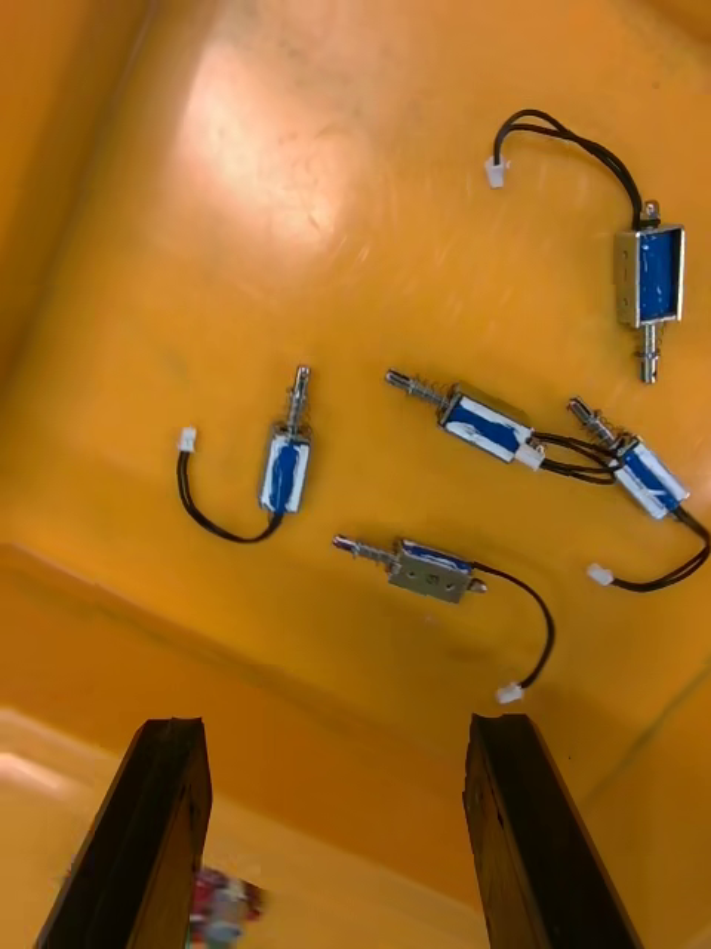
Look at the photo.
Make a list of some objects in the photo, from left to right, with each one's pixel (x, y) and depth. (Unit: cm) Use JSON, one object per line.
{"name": "small blue metal solenoid", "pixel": [289, 448], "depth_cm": 20.3}
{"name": "small blue metal solenoid", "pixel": [422, 570], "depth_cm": 21.7}
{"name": "small blue metal solenoid", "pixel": [482, 421], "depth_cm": 19.9}
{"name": "small blue metal solenoid", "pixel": [634, 466], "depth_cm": 20.1}
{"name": "small blue metal solenoid", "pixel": [649, 260], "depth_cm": 18.1}

